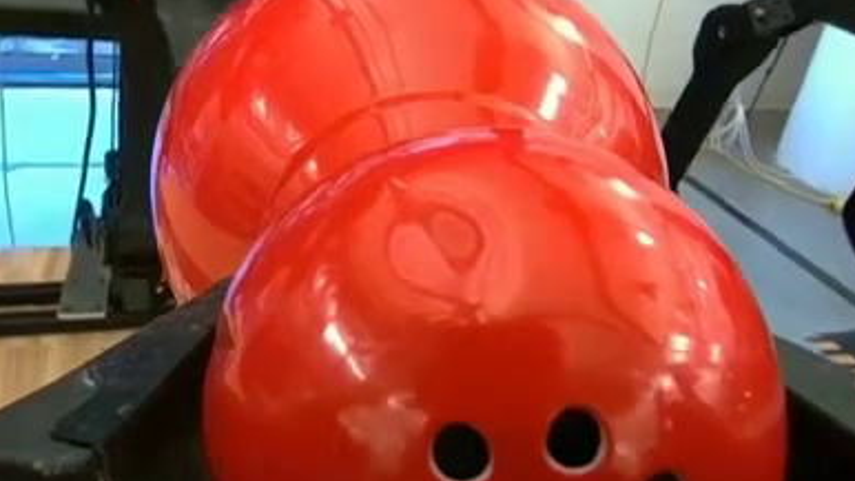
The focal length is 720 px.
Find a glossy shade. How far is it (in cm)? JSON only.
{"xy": [497, 393], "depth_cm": 6.5}
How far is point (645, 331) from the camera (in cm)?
6.5
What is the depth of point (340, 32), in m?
0.118
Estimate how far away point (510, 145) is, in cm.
7.8
